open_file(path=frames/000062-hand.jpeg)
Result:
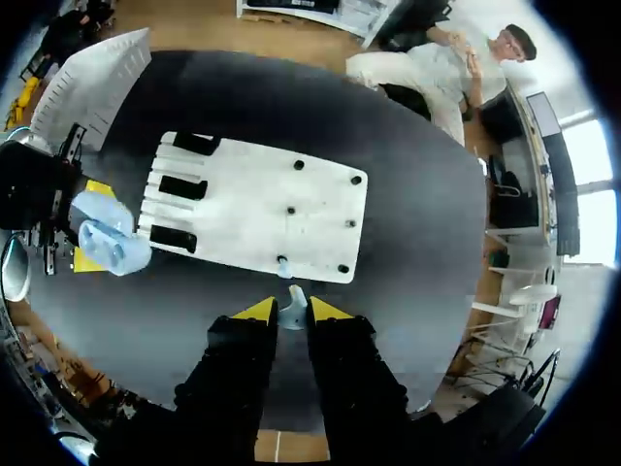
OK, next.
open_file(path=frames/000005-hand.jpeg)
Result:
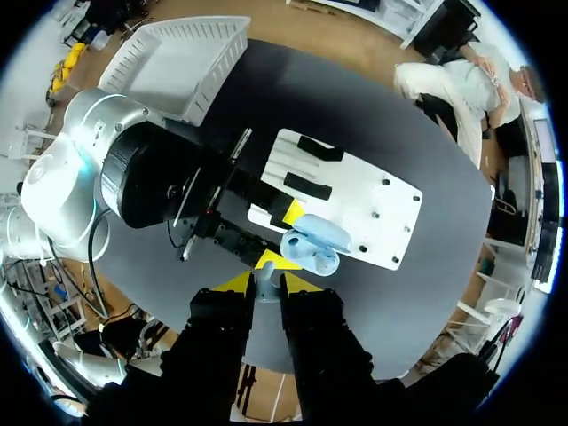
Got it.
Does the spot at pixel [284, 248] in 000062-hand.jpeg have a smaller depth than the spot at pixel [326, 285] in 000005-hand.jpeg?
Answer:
yes
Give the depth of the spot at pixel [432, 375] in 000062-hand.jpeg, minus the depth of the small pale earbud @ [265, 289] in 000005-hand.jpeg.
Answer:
20.9 cm
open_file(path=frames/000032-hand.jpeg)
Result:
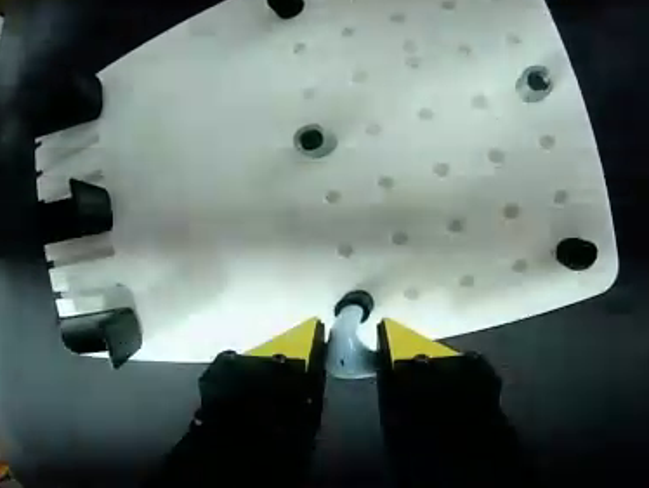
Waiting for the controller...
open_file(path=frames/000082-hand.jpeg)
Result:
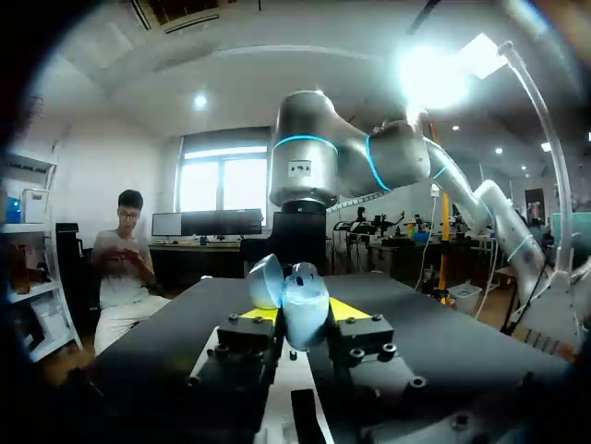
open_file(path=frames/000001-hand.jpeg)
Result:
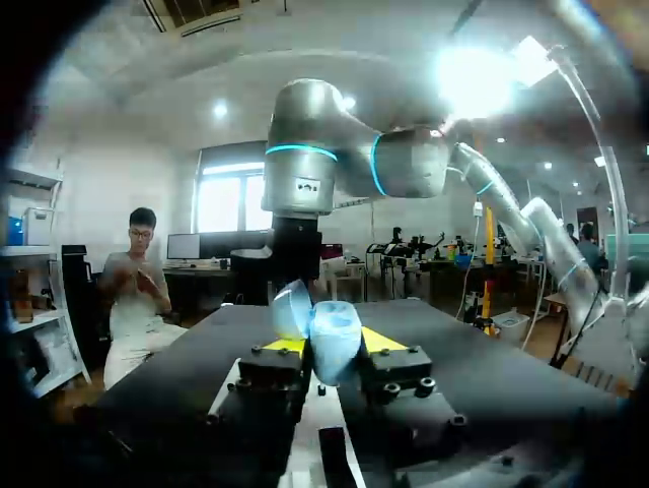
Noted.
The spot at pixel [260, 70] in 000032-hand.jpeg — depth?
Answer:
13.5 cm
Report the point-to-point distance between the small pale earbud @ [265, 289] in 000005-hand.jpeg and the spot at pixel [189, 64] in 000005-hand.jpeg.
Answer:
44.4 cm
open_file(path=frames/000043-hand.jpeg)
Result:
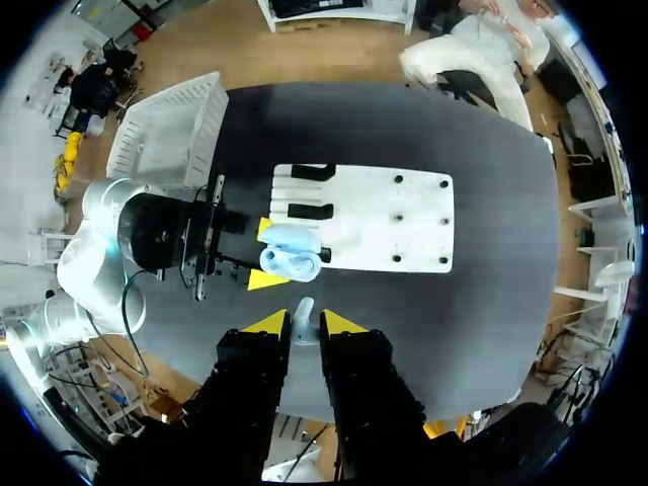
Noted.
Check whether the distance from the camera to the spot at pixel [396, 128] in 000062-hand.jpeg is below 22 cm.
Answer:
no
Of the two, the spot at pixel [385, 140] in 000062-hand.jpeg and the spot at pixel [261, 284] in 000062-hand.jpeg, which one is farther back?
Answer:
the spot at pixel [385, 140] in 000062-hand.jpeg
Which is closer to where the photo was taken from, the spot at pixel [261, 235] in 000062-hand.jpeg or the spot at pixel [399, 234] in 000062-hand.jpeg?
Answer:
the spot at pixel [261, 235] in 000062-hand.jpeg
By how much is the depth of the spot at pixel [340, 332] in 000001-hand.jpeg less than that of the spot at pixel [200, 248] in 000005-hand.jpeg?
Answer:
21.7 cm
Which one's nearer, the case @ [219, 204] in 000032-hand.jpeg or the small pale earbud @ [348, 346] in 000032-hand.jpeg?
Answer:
the small pale earbud
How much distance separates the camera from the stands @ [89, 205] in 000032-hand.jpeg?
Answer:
14.0 cm
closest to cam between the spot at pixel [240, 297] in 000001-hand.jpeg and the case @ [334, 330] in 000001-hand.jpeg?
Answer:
the case @ [334, 330] in 000001-hand.jpeg
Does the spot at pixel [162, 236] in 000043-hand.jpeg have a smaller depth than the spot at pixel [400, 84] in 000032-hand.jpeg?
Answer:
no
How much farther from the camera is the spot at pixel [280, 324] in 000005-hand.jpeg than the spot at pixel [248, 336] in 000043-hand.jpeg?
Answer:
23.8 cm
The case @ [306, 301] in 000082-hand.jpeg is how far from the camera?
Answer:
9.6 cm
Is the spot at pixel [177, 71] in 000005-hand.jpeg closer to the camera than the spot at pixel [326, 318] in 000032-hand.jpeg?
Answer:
no
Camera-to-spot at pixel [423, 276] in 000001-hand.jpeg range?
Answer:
154.6 cm
